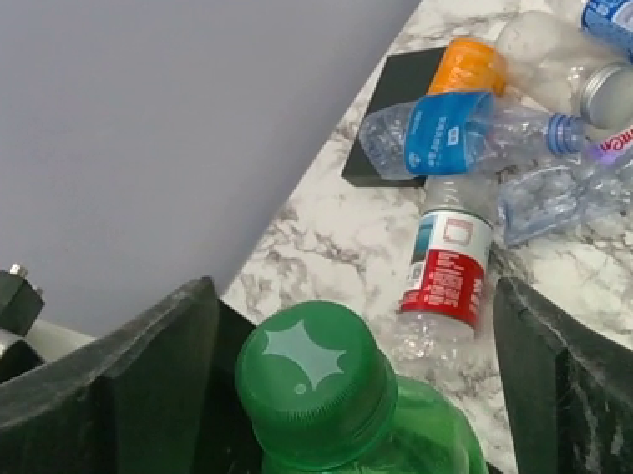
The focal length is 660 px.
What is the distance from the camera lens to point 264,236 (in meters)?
0.80

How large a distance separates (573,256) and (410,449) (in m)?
0.40

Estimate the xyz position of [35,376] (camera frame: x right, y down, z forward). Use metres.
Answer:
(-0.040, 0.020, 0.098)

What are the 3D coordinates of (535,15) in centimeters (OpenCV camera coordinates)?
(19.3, -19.6, 55.5)

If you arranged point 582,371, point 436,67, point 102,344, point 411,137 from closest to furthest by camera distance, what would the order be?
point 582,371, point 102,344, point 411,137, point 436,67

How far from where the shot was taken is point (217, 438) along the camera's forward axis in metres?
0.24

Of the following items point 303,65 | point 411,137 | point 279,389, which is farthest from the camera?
point 303,65

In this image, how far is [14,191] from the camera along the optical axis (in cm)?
69.6

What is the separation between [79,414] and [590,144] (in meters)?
0.49

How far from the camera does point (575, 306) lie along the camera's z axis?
484 mm

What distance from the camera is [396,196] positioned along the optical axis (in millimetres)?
674

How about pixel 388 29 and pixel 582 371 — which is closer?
pixel 582 371

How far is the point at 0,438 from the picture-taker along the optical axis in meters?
0.07

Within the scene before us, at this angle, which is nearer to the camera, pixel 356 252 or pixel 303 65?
pixel 356 252

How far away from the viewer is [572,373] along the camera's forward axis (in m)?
0.09

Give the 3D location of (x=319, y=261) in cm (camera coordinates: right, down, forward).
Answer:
(0.5, 2.6, 71.4)

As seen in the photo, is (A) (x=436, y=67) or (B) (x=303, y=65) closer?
(A) (x=436, y=67)

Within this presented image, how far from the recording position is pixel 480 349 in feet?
1.73

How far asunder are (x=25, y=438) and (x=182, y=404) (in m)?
0.05

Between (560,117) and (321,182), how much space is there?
333mm

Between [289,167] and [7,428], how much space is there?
0.78 meters

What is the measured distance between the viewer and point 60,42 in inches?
26.18

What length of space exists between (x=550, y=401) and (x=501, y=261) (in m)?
0.47
